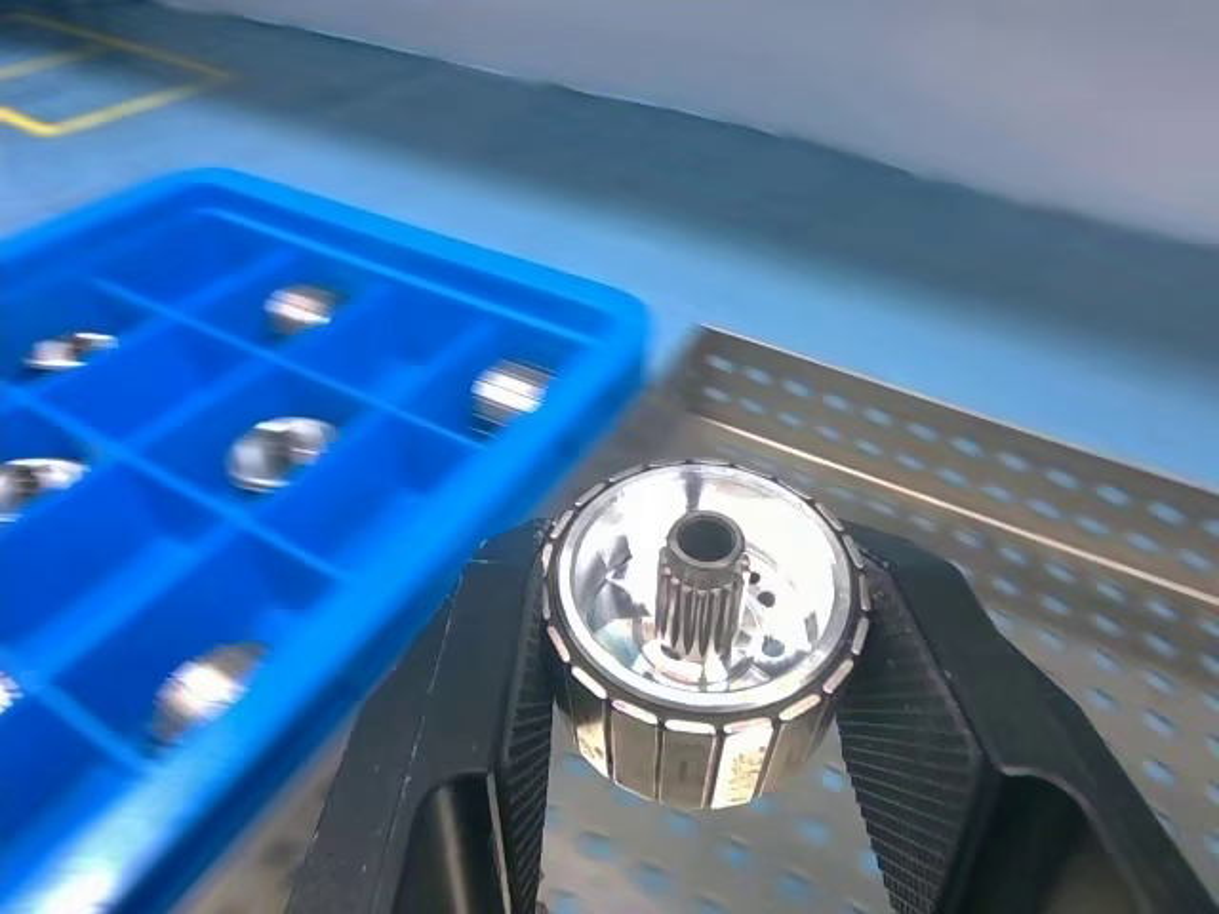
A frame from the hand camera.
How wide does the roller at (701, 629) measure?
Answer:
The roller at (701, 629) has a width of 3.3 centimetres.
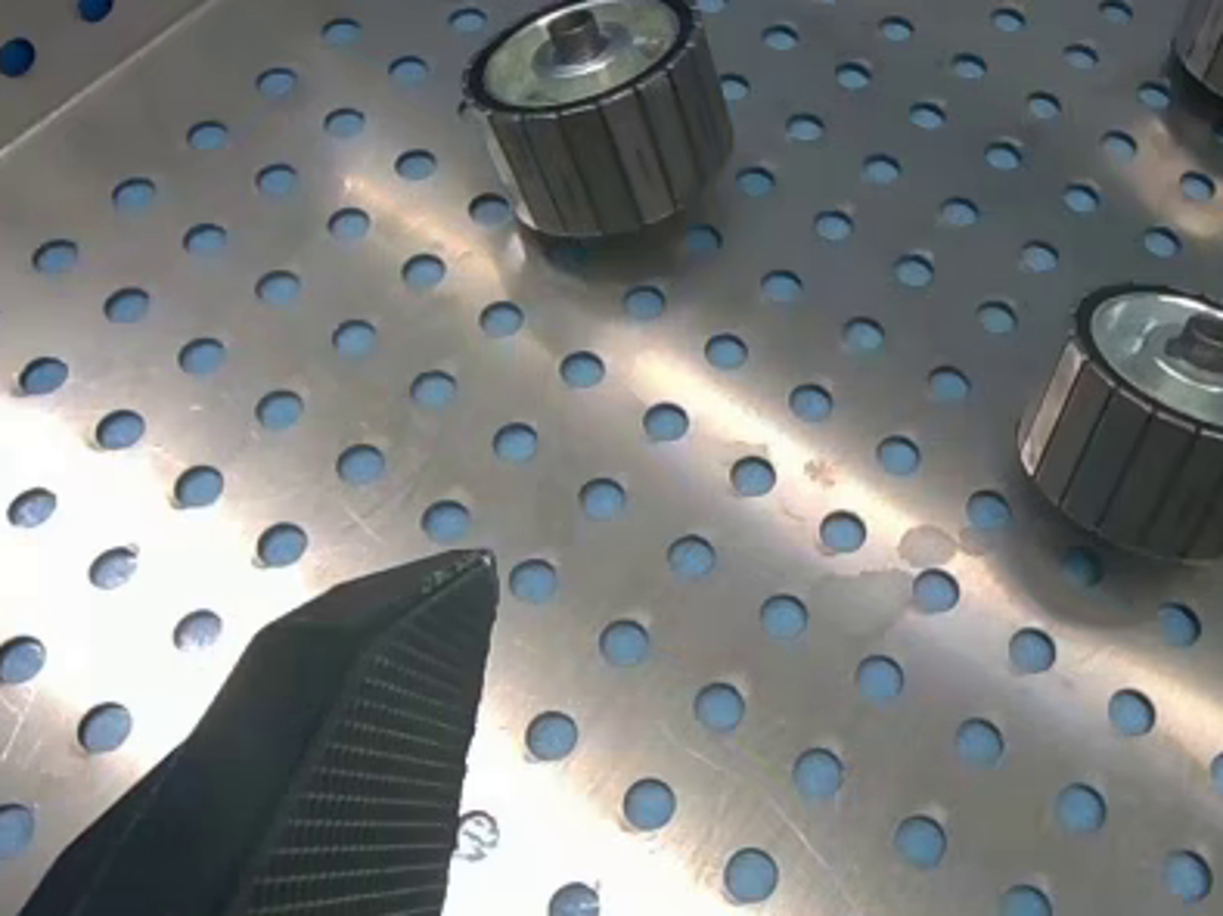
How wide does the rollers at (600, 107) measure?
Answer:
The rollers at (600, 107) has a width of 3.6 centimetres.
